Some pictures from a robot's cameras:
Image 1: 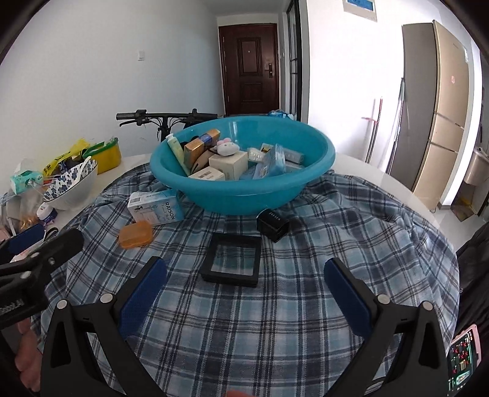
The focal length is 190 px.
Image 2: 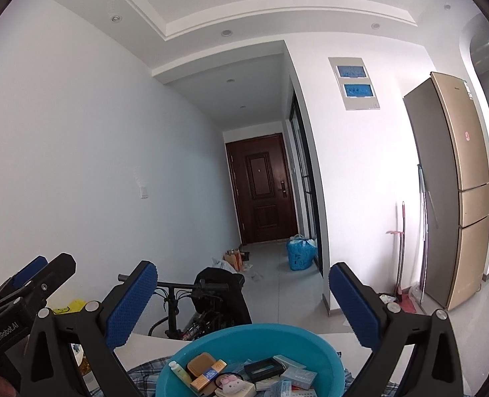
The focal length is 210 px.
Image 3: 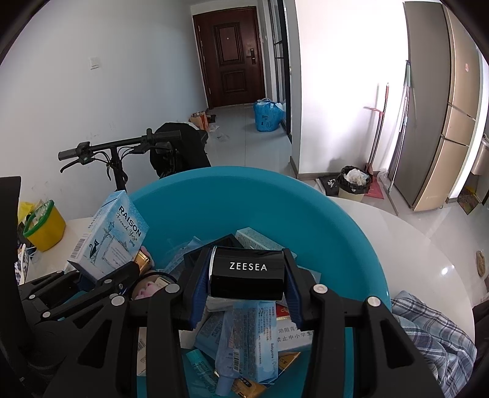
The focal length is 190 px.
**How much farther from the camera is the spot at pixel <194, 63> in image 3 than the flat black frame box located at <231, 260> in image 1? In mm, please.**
2340 millimeters

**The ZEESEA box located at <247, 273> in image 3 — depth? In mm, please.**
about 99 millimeters

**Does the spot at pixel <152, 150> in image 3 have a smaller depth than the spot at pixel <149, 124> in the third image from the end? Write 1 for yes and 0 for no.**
1

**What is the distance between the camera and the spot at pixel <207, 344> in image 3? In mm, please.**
about 158 millimeters

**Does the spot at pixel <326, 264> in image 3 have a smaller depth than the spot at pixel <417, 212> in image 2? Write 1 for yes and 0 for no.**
1

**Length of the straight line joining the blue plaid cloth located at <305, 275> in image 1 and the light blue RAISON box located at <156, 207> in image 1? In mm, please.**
about 245 millimeters

